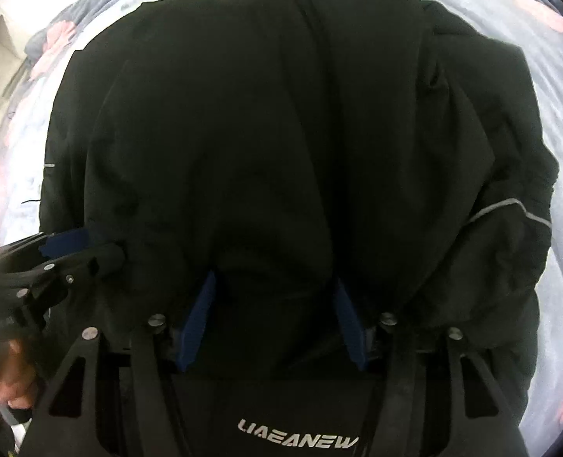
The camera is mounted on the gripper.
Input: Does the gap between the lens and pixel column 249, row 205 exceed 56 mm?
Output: Yes
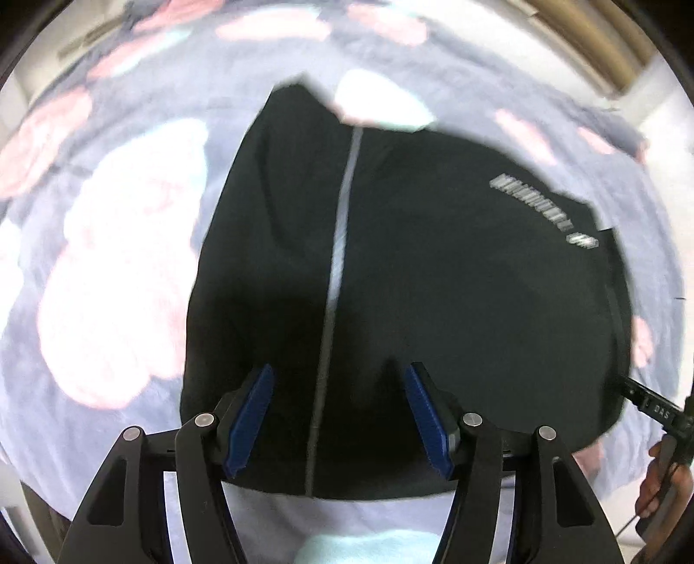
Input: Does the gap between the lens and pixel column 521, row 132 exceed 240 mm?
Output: Yes
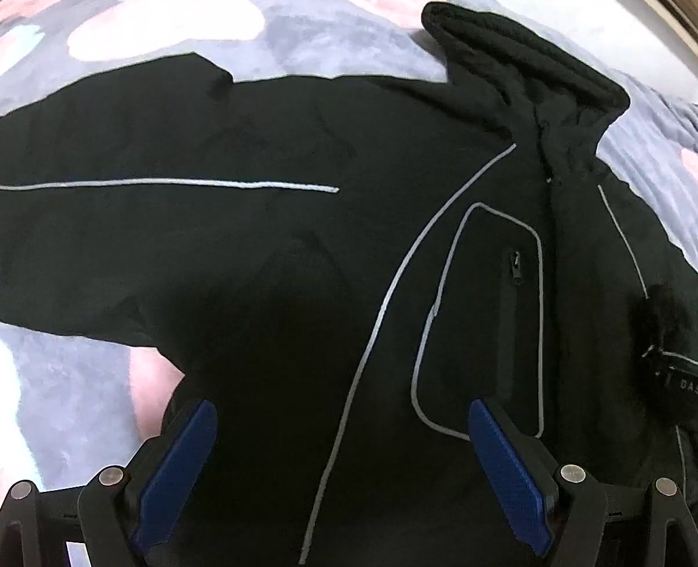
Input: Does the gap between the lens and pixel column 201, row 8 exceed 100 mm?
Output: Yes
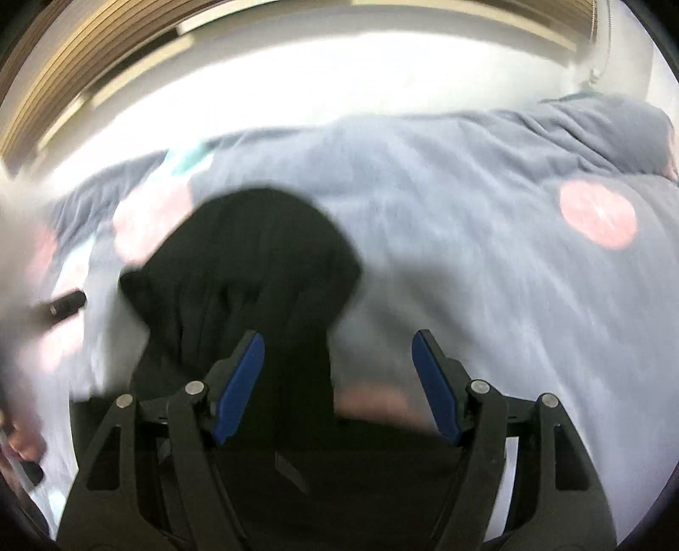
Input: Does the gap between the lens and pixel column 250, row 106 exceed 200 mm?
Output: Yes
